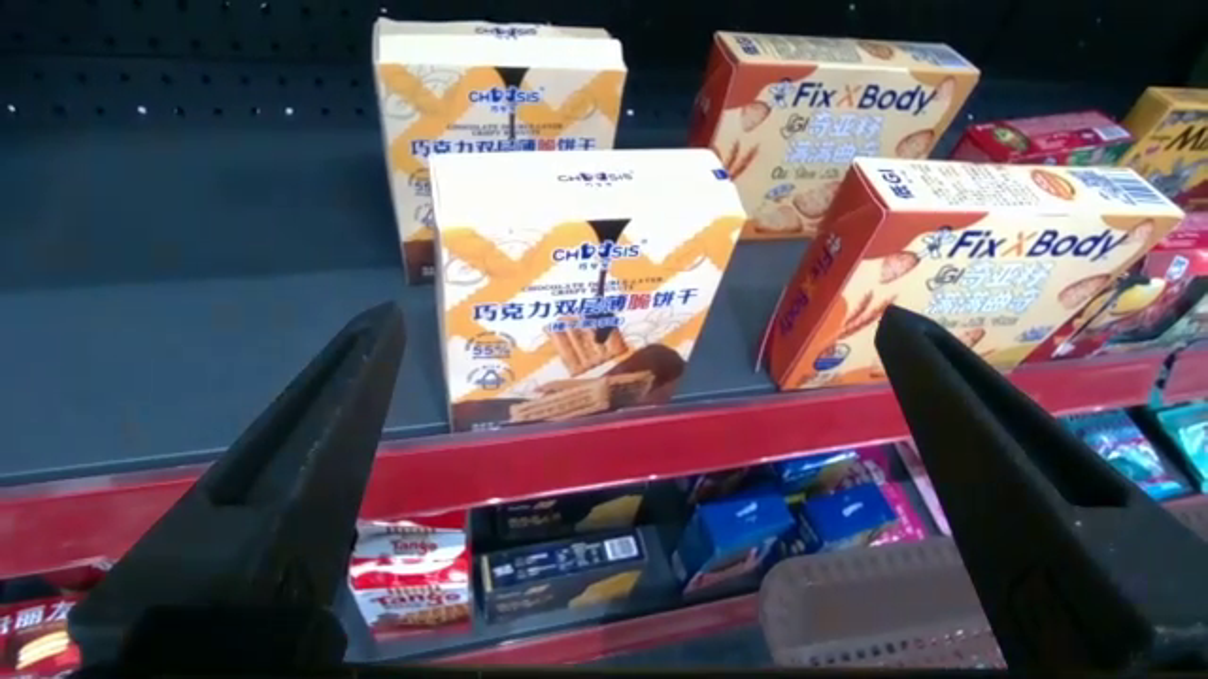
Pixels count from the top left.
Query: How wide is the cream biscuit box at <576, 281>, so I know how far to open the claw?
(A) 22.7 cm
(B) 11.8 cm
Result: B
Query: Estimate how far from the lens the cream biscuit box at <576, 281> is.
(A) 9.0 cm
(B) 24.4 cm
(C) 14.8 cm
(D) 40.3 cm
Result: B
